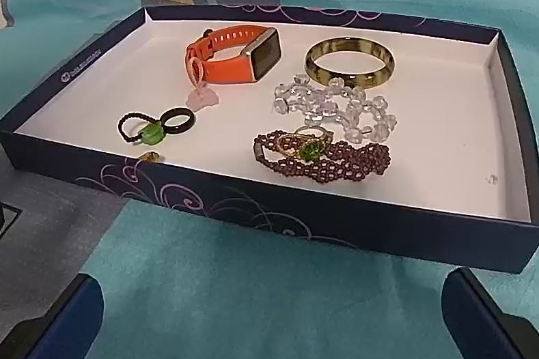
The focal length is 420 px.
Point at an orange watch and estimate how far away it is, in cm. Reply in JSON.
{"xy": [261, 52], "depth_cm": 27.6}
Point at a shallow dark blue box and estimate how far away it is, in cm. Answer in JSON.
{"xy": [330, 216], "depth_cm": 16.2}
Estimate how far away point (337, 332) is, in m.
0.145
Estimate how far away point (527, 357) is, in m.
0.066
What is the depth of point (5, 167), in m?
0.239
